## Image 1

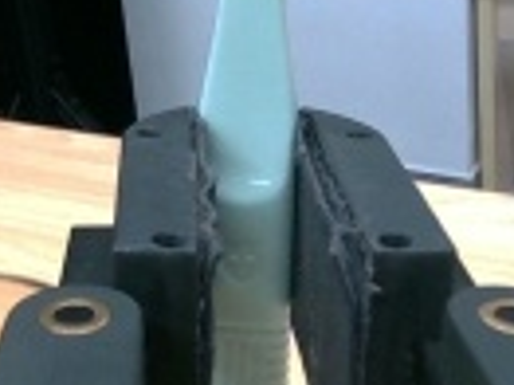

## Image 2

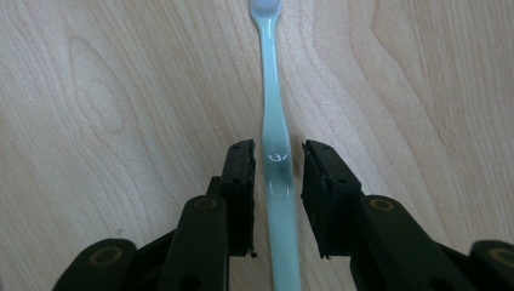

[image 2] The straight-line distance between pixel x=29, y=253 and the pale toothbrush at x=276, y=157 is 12.7cm.
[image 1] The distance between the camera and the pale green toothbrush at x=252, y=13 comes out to 10.1cm.
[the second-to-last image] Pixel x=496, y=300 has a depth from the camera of 7.6cm.
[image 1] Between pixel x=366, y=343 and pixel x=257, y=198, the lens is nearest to pixel x=366, y=343.
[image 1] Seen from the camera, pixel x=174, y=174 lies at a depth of 9.0cm.
